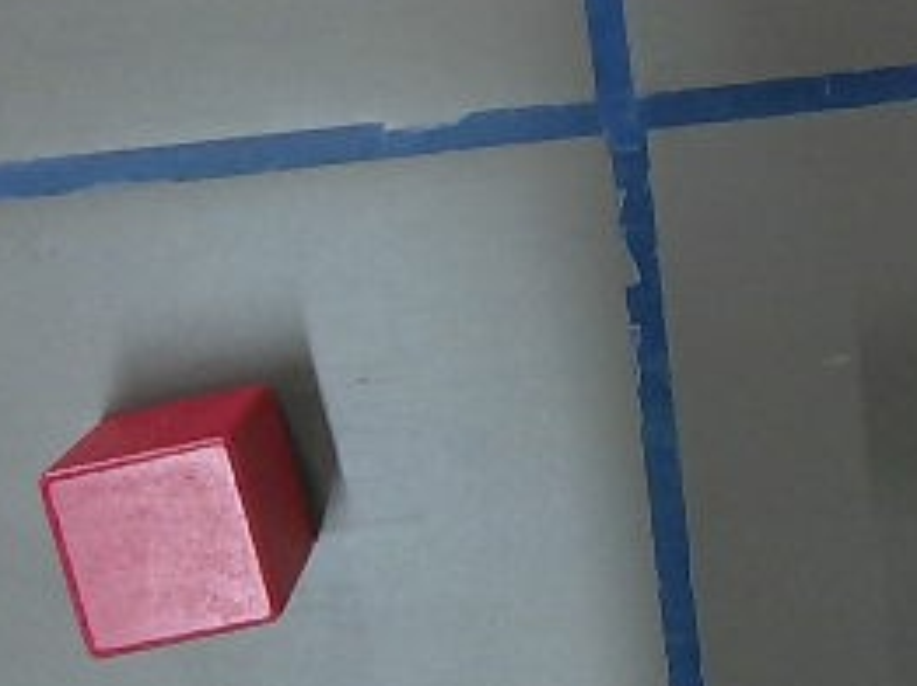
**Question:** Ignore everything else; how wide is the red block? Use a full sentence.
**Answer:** The estimated width of the red block is 62 millimetres.

